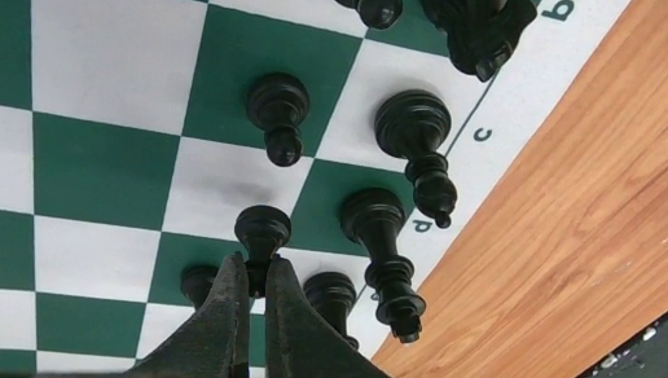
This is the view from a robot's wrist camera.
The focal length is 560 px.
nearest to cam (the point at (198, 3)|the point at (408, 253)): the point at (198, 3)
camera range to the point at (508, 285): 0.216m
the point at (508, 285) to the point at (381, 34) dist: 0.121m
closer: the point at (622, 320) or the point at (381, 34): the point at (381, 34)
